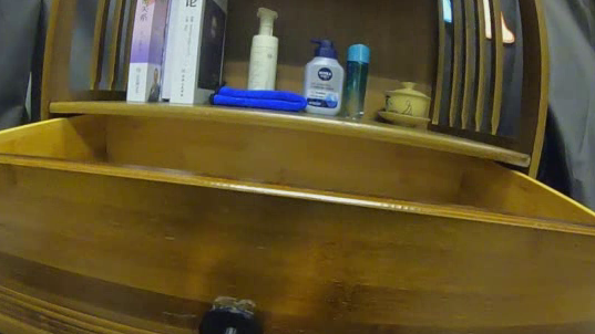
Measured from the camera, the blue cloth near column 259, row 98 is 52.2 centimeters away.
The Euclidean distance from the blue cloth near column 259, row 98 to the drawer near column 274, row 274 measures 41.9 centimeters.
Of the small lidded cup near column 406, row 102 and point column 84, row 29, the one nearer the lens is the small lidded cup near column 406, row 102.
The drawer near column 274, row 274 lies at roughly 13.9 centimeters from the camera.
